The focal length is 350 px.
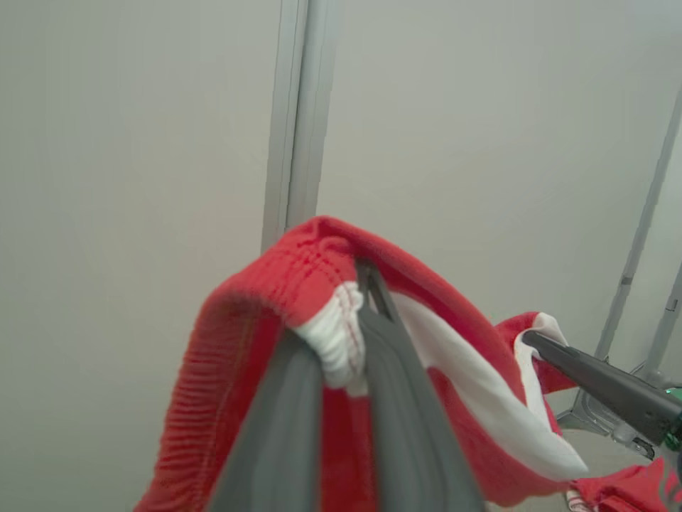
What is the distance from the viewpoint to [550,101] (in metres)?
0.54

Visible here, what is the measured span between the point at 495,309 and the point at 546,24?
0.47 meters

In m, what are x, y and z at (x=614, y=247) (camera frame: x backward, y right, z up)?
(-0.811, 0.661, 0.020)

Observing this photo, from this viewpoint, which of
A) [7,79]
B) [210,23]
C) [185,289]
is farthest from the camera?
[185,289]

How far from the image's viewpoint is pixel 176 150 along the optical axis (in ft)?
1.08

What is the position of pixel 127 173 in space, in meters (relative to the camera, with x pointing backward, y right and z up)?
(-0.318, -0.194, 0.075)

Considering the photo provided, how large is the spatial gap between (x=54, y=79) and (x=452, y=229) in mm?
487

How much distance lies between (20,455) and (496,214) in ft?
2.19

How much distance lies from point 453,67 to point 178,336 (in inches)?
18.43

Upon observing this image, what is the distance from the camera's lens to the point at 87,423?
1.187ft

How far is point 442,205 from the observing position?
0.51 metres

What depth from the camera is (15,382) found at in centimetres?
32.3

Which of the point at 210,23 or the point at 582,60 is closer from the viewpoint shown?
the point at 210,23

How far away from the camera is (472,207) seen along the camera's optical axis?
53.5cm

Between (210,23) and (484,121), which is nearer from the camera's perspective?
(210,23)

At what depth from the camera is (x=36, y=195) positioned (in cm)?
29.2

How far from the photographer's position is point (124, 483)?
0.40 m

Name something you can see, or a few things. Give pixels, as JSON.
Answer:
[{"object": "garment", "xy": [253, 321]}]
